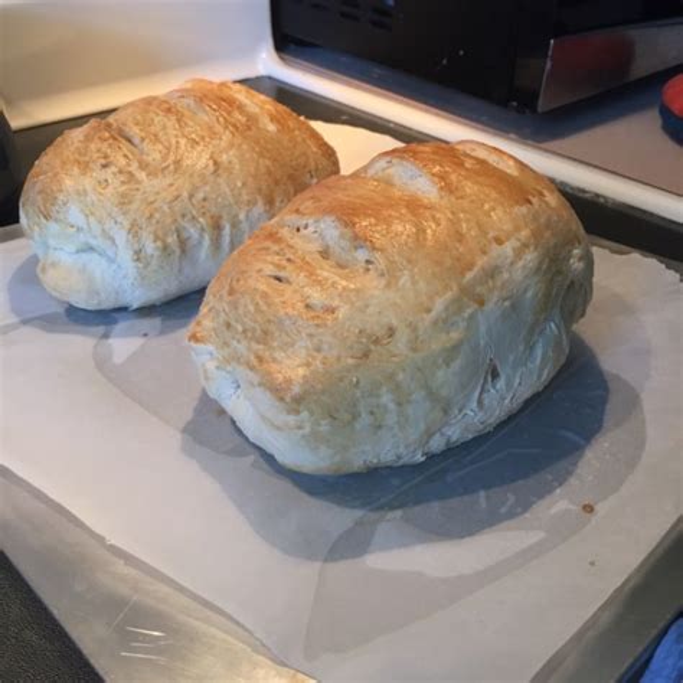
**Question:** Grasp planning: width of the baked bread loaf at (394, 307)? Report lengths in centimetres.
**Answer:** approximately 14.1 cm

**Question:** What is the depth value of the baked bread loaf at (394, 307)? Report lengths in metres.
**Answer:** approximately 0.594 m

